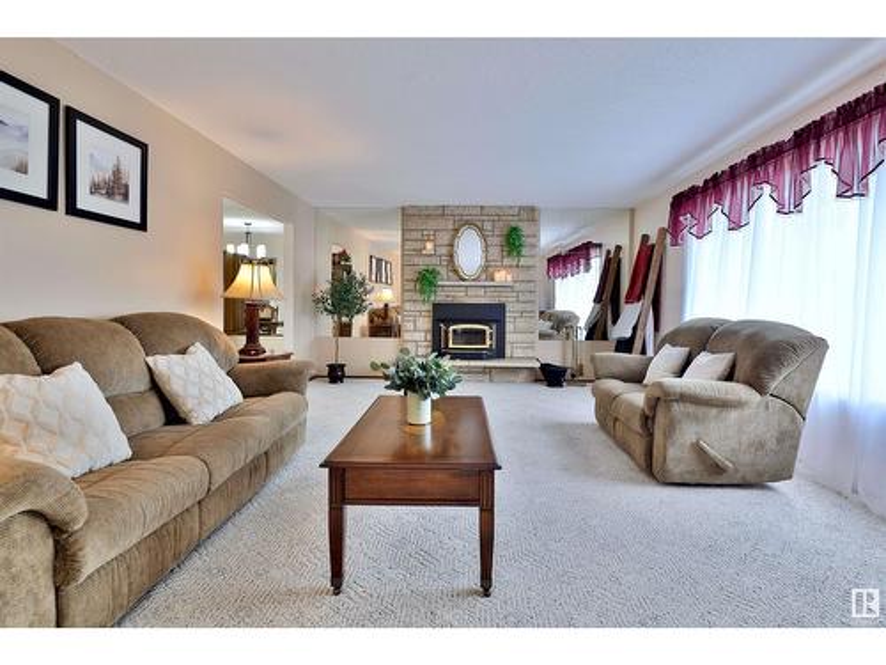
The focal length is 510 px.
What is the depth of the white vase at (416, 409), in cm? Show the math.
Opposite edges: (418, 394), (418, 425)
Actual span ≈ 15.0 cm
Span in pixels = 425 - 394 = 31 px
Distance from the camera = focal length · actual span / span in pixels = 510 · 15.0 / 31 = 246.8 cm
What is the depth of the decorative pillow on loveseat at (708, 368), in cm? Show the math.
Opposite edges: (682, 377), (734, 354)
Actual span ≈ 37.7 cm
Span in pixels = √((734 - 682)² + (377 - 354)²) = 57 px
Distance from the camera = focal length · actual span / span in pixels = 510 · 37.7 / 57 = 337.3 cm
